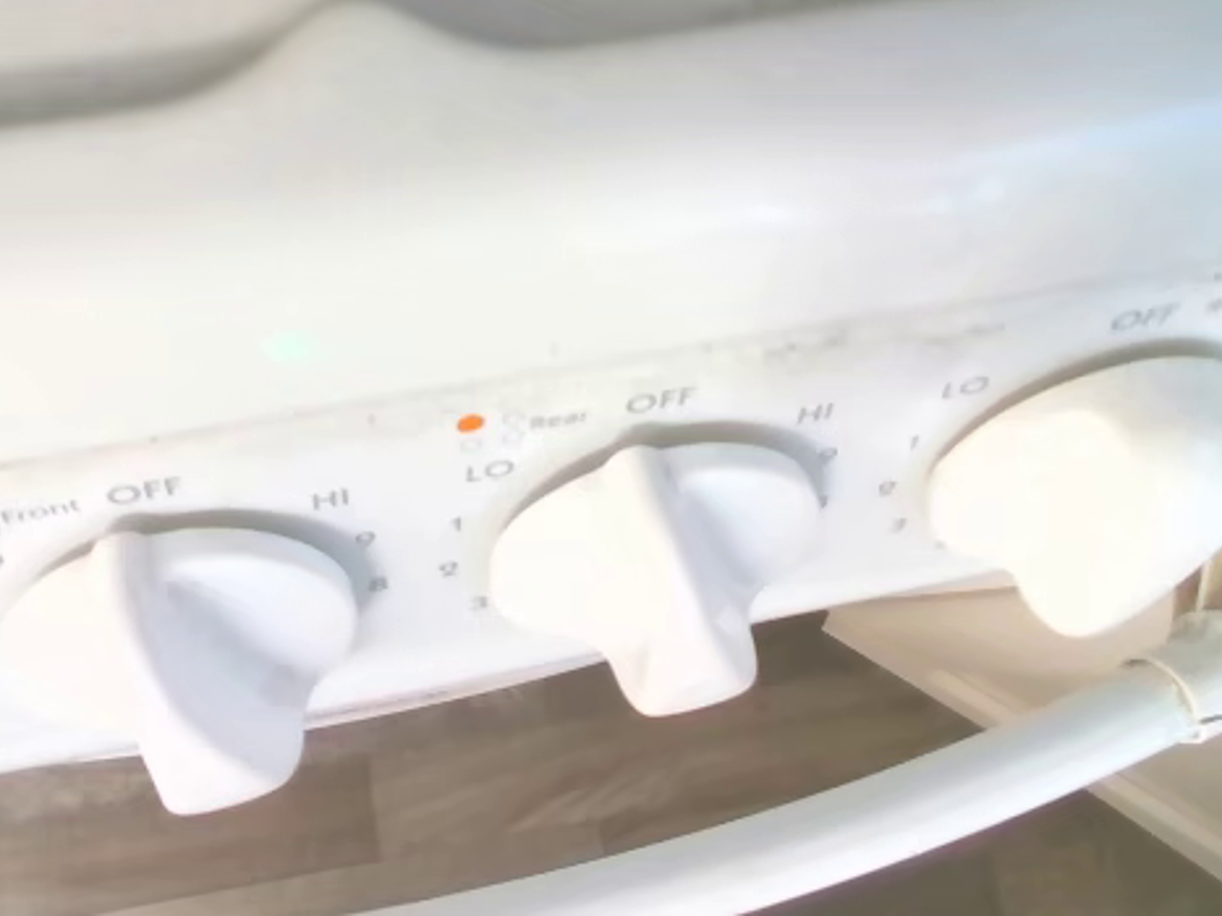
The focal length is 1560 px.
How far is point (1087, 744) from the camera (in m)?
0.317
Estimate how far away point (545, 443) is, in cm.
21.3
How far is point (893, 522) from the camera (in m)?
0.251
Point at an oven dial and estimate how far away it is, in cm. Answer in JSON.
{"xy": [189, 642], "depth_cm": 20.6}
